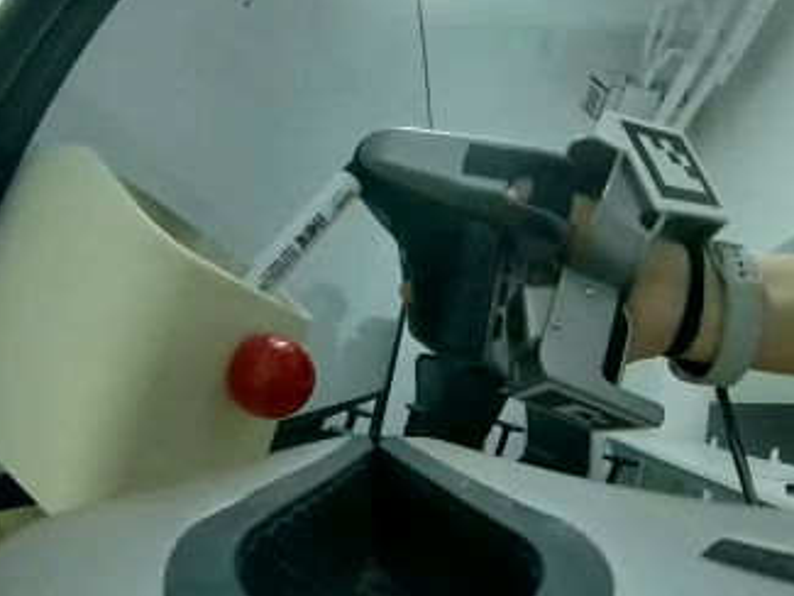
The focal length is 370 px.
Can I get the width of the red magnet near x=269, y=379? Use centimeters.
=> 3.0
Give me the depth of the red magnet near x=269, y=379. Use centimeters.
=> 12.2
